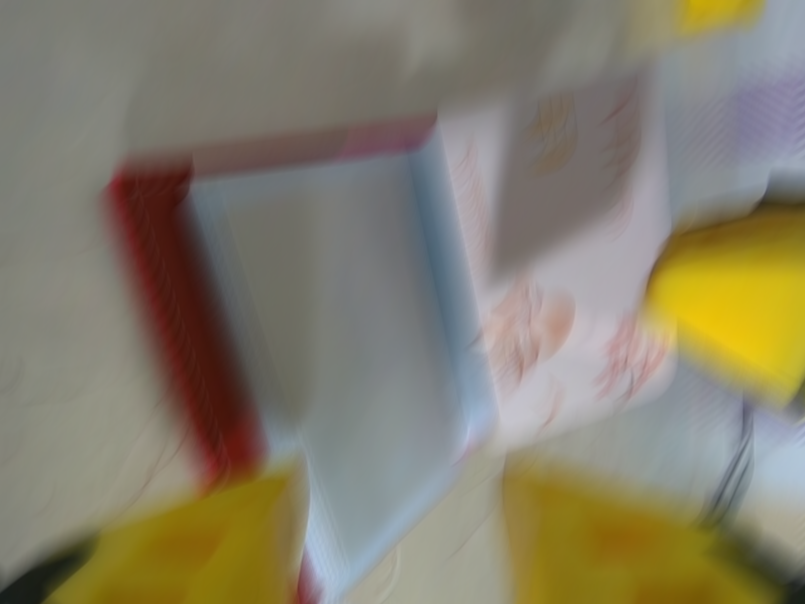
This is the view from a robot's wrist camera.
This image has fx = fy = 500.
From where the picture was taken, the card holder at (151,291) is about 89 millimetres away.
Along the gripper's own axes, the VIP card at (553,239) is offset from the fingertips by 37 millimetres right, 34 millimetres up and 45 millimetres forward.
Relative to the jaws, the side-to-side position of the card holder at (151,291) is 45 millimetres left.
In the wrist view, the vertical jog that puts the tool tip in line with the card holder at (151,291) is 35 millimetres up.
